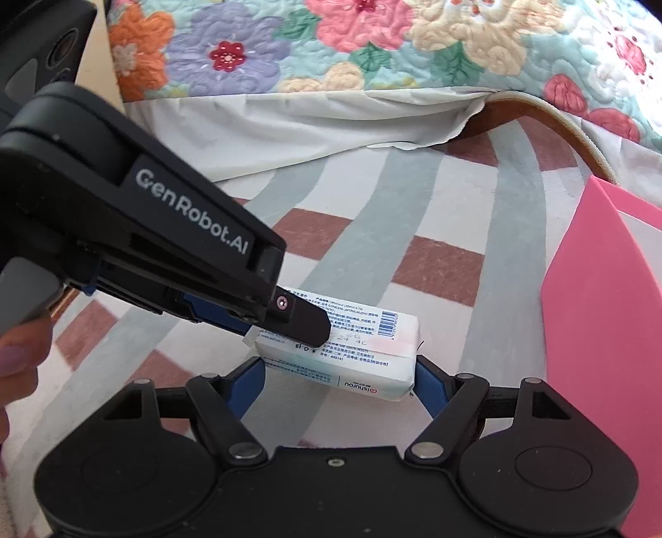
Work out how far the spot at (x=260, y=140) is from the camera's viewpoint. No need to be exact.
14 in
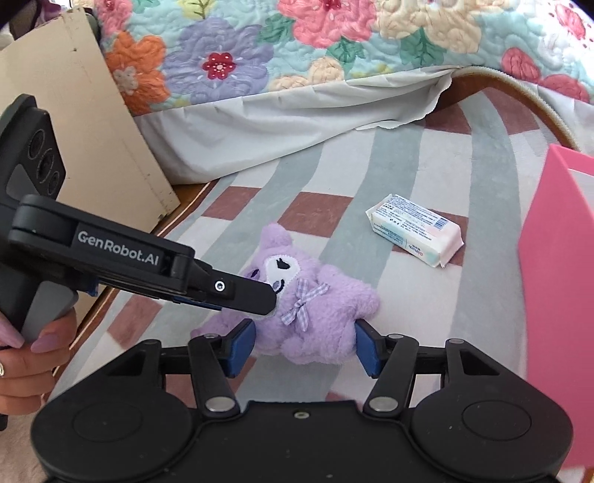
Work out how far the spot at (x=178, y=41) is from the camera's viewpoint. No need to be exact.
11 in
